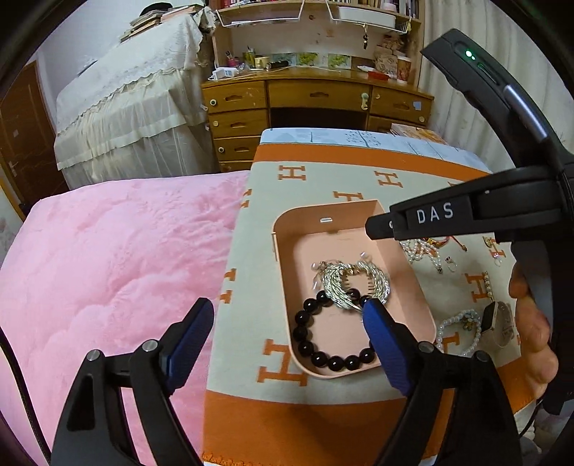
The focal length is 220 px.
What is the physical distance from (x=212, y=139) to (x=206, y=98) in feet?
1.073

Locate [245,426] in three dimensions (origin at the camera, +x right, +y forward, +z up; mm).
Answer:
(-37, 146, -166)

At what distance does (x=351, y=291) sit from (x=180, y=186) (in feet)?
1.868

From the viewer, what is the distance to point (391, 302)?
21.4cm

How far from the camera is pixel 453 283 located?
0.221m

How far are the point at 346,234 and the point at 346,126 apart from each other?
3.255ft

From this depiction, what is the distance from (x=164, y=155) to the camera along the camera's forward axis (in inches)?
42.33

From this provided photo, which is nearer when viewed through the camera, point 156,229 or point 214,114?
point 156,229

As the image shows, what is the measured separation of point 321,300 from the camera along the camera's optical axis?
0.698 ft

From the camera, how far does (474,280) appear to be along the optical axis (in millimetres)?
219

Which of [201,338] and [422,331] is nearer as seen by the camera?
[201,338]

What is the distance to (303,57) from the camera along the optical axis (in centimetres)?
108.3

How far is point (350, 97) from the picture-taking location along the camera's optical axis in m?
0.854

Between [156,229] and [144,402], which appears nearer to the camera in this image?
[144,402]

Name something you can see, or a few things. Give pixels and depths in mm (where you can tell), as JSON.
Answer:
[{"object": "watch", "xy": [497, 322]}, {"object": "peach tray", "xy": [283, 229], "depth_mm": 250}, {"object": "pearl bracelet", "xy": [463, 329]}, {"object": "H-patterned blanket", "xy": [287, 391], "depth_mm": 168}, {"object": "wooden desk", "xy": [315, 100], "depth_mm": 892}, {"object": "pink quilt", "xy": [107, 269], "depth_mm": 412}]

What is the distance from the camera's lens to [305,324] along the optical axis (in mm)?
200

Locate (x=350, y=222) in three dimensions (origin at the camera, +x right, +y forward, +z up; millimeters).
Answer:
(82, 272, 26)

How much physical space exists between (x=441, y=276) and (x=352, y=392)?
7.14 inches
